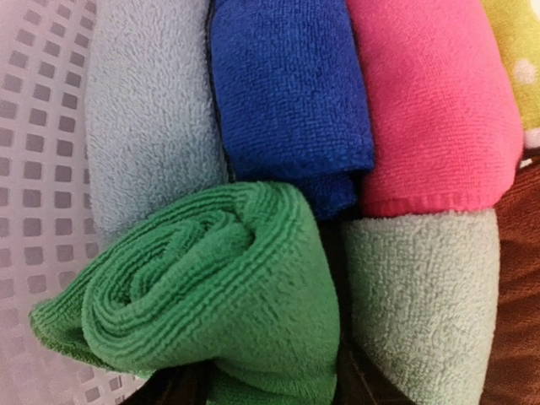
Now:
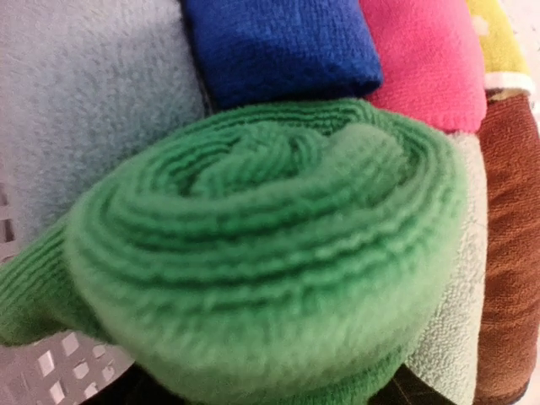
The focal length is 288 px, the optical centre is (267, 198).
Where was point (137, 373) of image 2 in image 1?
on the gripper
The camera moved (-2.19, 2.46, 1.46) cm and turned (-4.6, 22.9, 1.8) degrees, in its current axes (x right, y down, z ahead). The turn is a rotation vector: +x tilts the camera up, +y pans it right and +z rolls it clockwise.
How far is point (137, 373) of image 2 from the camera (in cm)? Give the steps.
Match in image 1: it moves with the camera, so can't triangulate
Depth: about 6.2 cm
